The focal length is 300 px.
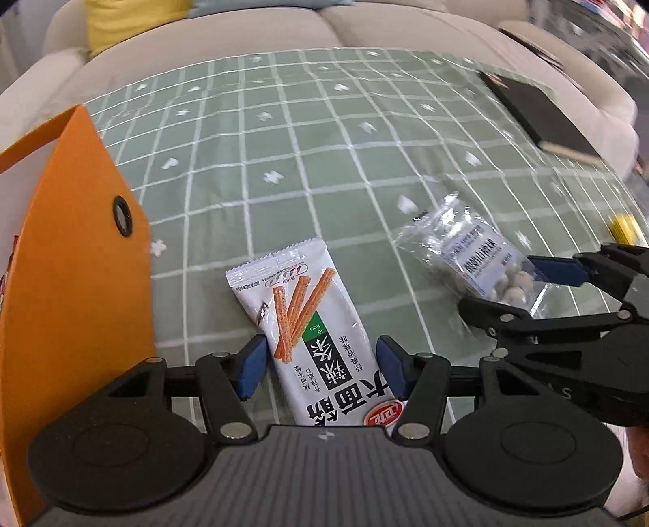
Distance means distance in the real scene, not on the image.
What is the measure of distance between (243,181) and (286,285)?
0.118 m

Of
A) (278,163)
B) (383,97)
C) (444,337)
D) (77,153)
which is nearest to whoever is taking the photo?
(77,153)

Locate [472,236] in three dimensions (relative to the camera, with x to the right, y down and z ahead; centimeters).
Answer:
(9.6, -2.3, 18.1)

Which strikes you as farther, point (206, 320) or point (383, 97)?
point (383, 97)

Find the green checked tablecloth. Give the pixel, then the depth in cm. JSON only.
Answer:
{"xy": [308, 142], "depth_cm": 25.8}

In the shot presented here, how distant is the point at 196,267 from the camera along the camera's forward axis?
0.191 meters

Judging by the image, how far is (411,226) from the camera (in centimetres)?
21.3

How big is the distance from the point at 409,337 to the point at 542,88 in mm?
658

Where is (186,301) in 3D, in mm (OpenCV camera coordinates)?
(-89, 19, 179)

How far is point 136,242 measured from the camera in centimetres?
17.0

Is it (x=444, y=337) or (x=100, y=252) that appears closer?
(x=100, y=252)

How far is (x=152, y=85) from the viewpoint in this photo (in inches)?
13.61

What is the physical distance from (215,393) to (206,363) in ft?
0.064

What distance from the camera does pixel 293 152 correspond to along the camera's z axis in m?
0.251

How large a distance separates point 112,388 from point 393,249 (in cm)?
18.0

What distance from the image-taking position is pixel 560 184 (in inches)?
10.07

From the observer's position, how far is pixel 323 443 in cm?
5.8

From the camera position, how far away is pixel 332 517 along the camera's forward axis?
0.038m

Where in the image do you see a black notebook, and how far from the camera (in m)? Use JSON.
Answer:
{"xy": [535, 113], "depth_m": 0.318}

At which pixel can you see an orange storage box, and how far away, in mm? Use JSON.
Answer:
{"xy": [73, 251], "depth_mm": 94}
